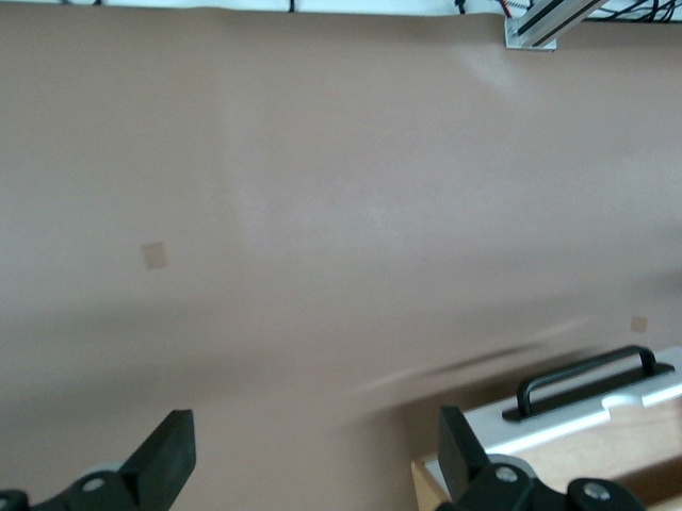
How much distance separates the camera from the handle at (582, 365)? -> about 44.0cm
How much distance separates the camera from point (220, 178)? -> about 49.1cm
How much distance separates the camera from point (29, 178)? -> about 44.6cm
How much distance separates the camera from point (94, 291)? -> about 46.3cm
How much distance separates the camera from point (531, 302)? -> about 59.0cm
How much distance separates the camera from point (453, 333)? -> about 56.4cm
